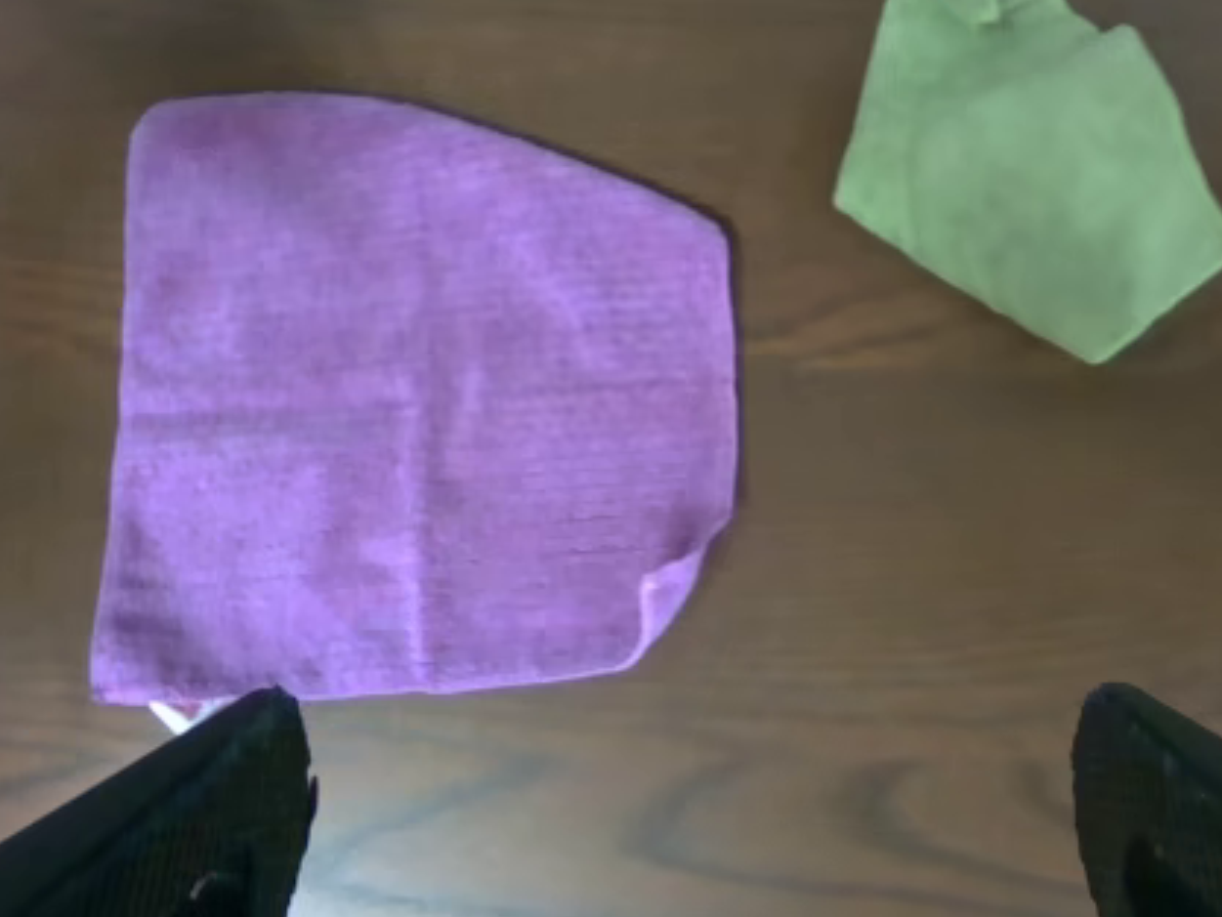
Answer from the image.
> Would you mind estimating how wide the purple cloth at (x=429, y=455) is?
29.0 centimetres
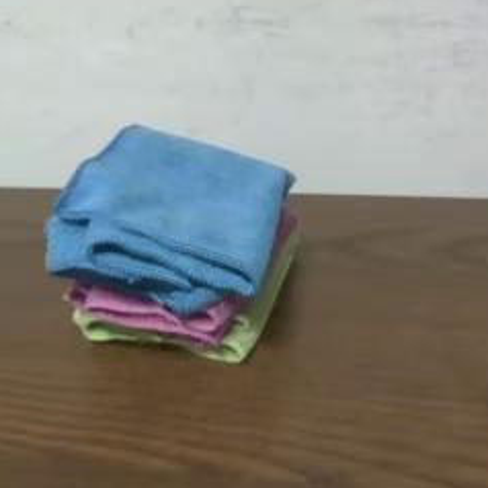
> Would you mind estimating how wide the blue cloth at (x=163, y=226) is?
12.6 centimetres
